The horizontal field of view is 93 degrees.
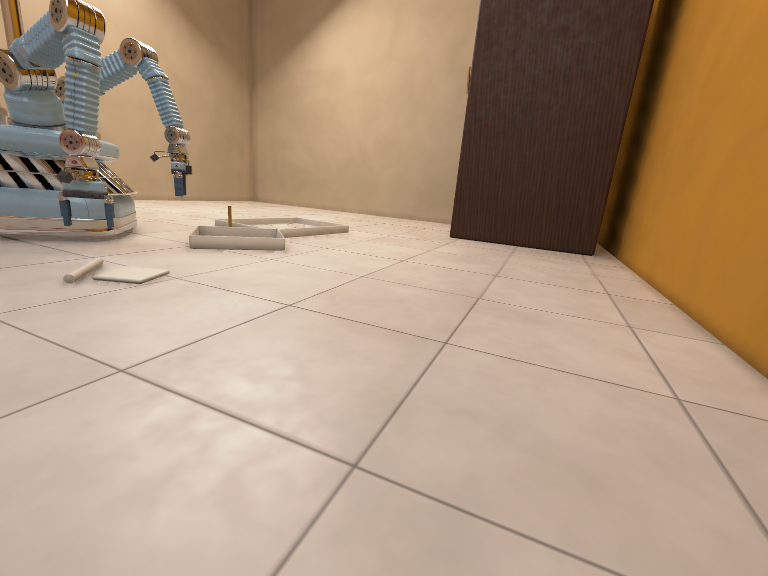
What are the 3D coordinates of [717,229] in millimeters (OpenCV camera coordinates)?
(863, -151, 942)

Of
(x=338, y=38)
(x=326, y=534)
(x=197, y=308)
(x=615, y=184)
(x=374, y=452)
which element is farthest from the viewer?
(x=338, y=38)

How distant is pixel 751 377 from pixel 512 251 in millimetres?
1402

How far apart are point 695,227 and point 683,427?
88.4 cm

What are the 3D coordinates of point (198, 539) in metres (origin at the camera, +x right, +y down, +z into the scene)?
(-0.141, 0.191, 0.276)

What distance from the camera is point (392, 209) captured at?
373.9 centimetres

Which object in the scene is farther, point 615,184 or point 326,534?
point 615,184

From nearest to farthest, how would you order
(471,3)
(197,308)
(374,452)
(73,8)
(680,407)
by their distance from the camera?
(374,452), (680,407), (197,308), (73,8), (471,3)

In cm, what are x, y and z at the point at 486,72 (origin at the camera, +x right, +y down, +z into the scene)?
(59.4, -124.8, 210.7)

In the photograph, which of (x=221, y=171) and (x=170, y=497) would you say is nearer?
(x=170, y=497)

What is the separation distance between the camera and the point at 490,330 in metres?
0.77

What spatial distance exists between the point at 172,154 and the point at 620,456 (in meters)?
1.71

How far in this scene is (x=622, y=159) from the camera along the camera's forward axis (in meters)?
2.52

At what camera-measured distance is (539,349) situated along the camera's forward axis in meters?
0.69

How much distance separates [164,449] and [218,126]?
418.8 cm

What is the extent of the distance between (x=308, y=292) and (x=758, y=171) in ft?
3.48

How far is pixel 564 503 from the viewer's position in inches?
13.33

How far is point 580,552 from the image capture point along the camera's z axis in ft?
0.96

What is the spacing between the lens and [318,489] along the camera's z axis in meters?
0.33

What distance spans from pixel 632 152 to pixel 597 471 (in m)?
2.47

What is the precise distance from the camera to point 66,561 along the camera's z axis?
253 mm

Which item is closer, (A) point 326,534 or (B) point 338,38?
(A) point 326,534

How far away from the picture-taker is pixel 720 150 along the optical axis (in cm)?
101.5
